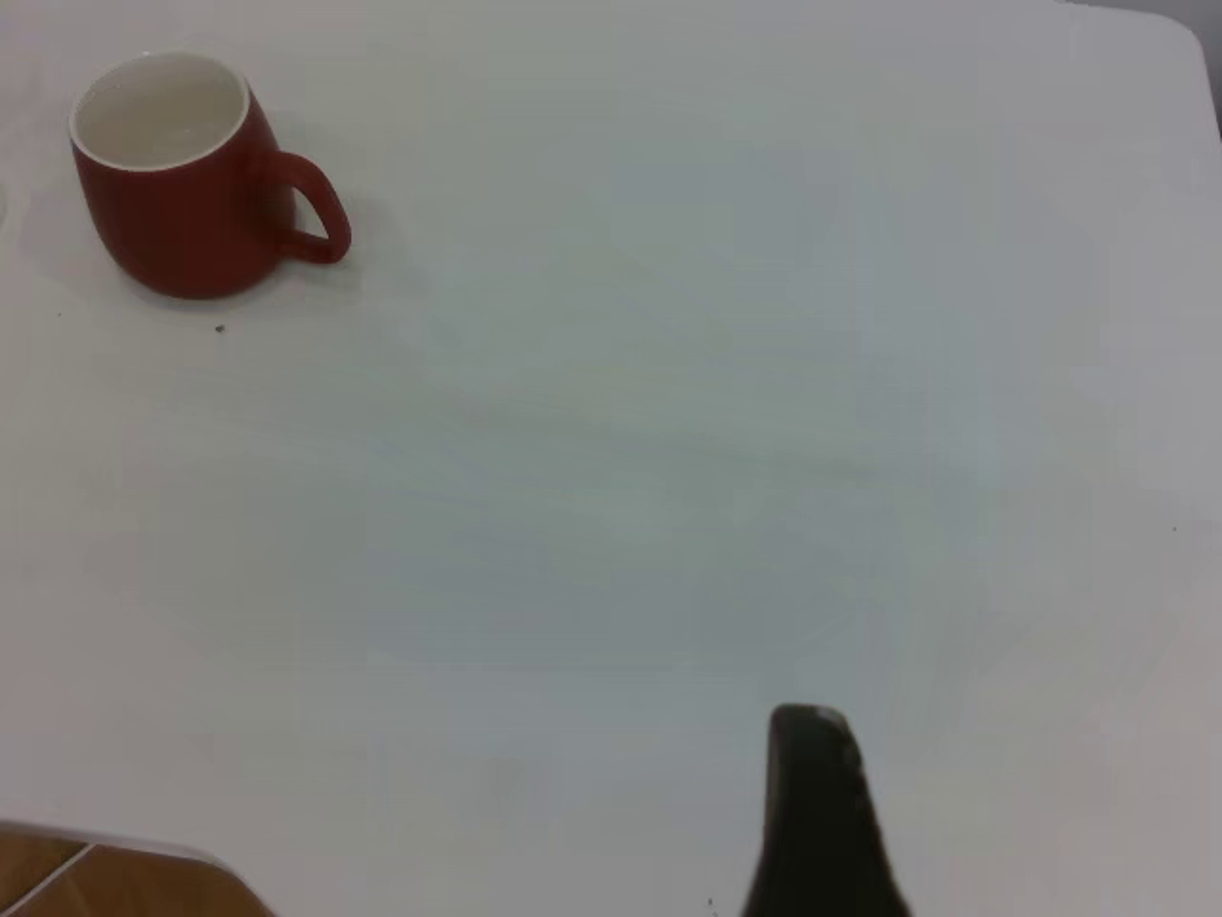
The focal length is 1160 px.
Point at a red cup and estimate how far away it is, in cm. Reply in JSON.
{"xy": [188, 182], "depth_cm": 51.3}
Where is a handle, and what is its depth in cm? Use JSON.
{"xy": [277, 167], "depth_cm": 53.8}
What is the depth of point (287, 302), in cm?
58.8
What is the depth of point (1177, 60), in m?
0.691
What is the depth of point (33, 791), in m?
0.461
